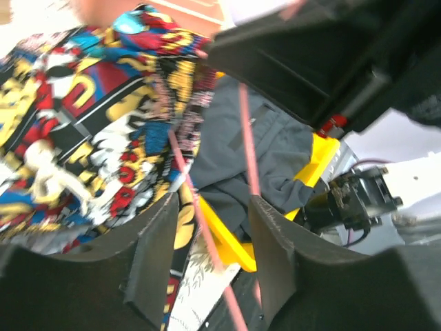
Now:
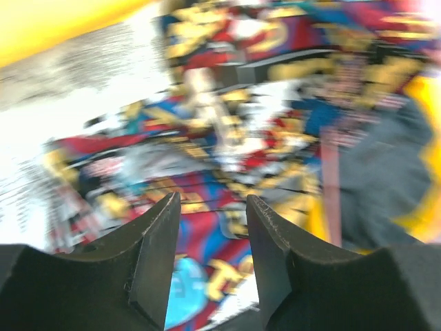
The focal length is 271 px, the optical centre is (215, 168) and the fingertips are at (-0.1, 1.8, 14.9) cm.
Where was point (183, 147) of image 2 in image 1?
[48, 225]
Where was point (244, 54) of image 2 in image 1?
[70, 112]
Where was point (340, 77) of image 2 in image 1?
[155, 97]
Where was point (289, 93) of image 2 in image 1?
[123, 129]
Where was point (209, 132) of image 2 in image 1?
[67, 198]
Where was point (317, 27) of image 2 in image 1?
[121, 64]
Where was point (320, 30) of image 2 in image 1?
[124, 65]
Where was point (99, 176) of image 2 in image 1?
out of view
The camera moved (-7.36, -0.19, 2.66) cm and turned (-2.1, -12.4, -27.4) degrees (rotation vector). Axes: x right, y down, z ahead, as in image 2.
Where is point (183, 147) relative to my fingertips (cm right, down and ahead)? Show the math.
In image 1: (48, 225)
Lens distortion: small
With the camera's turn undone = (48, 225) rotated by (2.1, 12.4, 27.4) degrees = (115, 148)
Disparity in x = 115 - 183 = -68 px
Pixels from centre = 115 - 215 = -100 px
Depth = (focal length × move right - pixels from centre × move ahead) / disparity = (271 × (-7.36) - (-100) × 2.66) / (-68) = (-1994.56 - (-266)) / (-68) = -1728.56 / (-68) = 25.4 cm
Right of the camera = (x - centre x) × depth / focal length = (183 - 215) × 25.4 / 271 = -3.0 cm
Down from the camera = (y - centre y) × depth / focal length = (147 - 168) × 25.4 / 271 = -2.0 cm
Offset = (right, down, depth) - fingertips = (-3.0, -2.0, 25.4) - (-0.1, 1.8, 14.9) = (-2.9, -3.8, 10.5) cm
Between the fingers? no
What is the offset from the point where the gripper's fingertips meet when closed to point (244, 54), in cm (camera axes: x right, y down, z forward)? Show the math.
In image 1: (70, 112)
Lens distortion: small
With the camera's turn undone = (70, 112) rotated by (2.1, 12.4, 27.4) degrees = (176, 63)
Disparity in x = 176 - 244 = -68 px
Pixels from centre = 176 - 215 = -39 px
Depth = (focal length × move right - pixels from centre × move ahead) / disparity = (271 × (-7.36) - (-39) × 2.66) / (-68) = (-1994.56 - (-103.74)) / (-68) = -1890.82 / (-68) = 27.8 cm
Right of the camera = (x - centre x) × depth / focal length = (244 - 215) × 27.8 / 271 = 3.0 cm
Down from the camera = (y - centre y) × depth / focal length = (54 - 168) × 27.8 / 271 = -11.7 cm
Offset = (right, down, depth) - fingertips = (3.0, -11.7, 27.8) - (-0.1, 1.8, 14.9) = (3.1, -13.5, 12.9) cm
Between the fingers? no
